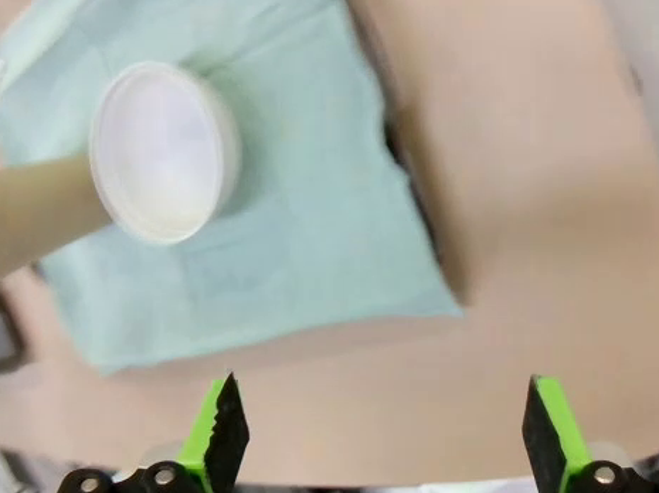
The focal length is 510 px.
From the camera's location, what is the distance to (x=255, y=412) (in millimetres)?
424

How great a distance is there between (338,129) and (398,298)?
10.4 centimetres

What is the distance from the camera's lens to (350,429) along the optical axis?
1.250 ft

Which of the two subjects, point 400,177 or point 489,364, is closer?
point 400,177

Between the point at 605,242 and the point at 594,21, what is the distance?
122 mm

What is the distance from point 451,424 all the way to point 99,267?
333 mm

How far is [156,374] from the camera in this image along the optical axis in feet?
1.549

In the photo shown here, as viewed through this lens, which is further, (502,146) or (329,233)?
(329,233)

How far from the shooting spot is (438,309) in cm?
29.3

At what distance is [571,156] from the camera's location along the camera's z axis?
0.252 metres

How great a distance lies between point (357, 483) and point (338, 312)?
177 mm

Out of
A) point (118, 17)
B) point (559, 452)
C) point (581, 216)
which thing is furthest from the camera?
point (118, 17)

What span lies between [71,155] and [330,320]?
0.280 metres

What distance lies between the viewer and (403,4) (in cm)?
26.7

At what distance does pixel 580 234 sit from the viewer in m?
0.262

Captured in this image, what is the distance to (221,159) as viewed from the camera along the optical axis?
28.5 cm

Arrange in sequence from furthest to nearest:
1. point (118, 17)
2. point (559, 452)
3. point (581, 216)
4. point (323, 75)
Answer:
point (118, 17) > point (323, 75) > point (581, 216) > point (559, 452)

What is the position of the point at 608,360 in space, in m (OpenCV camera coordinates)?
(0.168, 0.070, 0.274)

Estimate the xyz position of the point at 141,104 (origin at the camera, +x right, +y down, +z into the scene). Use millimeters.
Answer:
(-131, -97, 329)

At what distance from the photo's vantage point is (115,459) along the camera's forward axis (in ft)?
1.912

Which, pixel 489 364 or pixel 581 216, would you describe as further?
pixel 489 364

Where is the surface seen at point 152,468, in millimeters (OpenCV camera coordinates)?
(-39, 47, 99)

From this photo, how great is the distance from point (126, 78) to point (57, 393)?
0.480 m
